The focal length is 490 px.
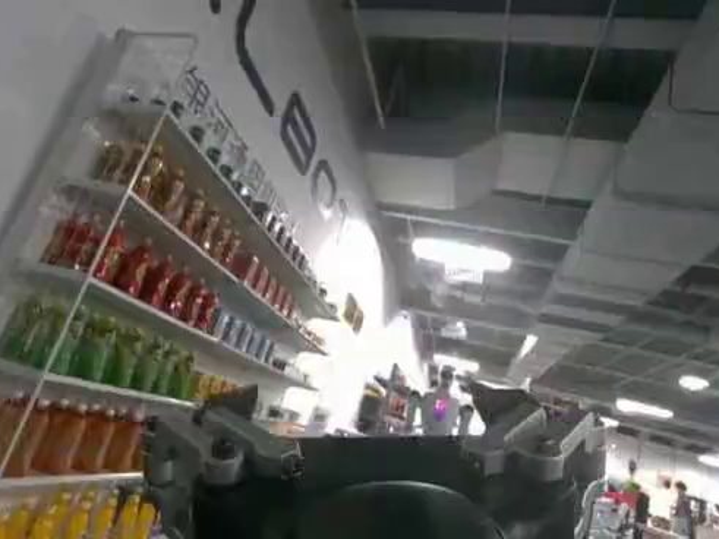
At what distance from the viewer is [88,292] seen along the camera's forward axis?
156.3 cm

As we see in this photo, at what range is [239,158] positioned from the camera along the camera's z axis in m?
2.888

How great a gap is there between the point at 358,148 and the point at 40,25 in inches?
148.84

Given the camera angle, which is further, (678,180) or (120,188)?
(678,180)

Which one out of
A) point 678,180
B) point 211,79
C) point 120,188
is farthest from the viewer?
point 678,180

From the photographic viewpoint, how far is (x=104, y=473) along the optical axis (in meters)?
1.647

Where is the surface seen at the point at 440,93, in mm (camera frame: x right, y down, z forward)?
(813, -1788, 4978)

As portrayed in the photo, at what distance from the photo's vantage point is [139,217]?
5.523ft

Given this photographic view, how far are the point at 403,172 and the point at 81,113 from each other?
3.882m

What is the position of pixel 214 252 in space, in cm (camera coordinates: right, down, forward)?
(-66.7, -7.7, 221.0)

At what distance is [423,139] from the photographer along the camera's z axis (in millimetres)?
4892

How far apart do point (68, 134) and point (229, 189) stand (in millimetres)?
649

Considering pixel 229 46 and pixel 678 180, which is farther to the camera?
pixel 678 180

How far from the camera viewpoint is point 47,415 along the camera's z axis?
4.833ft

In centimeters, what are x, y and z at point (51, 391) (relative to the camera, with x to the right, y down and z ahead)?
(-101.3, 40.2, 154.7)

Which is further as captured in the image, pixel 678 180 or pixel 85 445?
pixel 678 180

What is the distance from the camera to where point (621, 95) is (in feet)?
13.556

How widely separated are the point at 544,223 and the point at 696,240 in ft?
5.331

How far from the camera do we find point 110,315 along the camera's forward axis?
178.9cm

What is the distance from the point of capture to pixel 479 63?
4413mm

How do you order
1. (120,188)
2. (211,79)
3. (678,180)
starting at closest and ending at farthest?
(120,188), (211,79), (678,180)

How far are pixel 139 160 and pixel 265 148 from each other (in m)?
1.717

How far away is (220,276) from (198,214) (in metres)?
0.363
